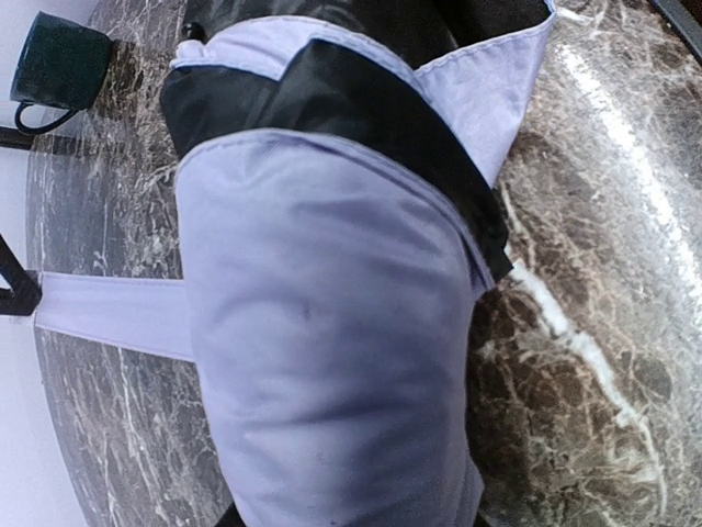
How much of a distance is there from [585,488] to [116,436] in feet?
1.041

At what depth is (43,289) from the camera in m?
0.152

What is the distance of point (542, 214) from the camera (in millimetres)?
92

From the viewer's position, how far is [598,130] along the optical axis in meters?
0.082

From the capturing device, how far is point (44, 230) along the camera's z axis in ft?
1.263

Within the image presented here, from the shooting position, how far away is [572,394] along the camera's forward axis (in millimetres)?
86

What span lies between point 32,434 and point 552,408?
2.146ft

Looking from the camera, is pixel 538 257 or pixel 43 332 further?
pixel 43 332

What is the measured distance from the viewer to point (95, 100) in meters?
0.283

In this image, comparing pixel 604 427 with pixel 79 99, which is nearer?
pixel 604 427

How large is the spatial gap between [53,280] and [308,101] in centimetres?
17.2

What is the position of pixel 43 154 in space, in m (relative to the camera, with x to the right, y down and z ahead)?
(-0.445, -0.164, 0.421)

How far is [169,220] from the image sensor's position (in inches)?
7.50

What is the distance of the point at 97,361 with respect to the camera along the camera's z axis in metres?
0.264

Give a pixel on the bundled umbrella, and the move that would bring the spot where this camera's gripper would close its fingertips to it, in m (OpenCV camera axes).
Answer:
(319, 331), offset (-0.006, -0.044, -0.038)

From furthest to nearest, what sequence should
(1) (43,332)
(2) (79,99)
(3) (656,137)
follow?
(1) (43,332) > (2) (79,99) > (3) (656,137)

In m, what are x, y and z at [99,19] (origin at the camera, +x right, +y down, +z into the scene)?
(-0.296, -0.300, 0.324)

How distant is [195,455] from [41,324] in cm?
11.1
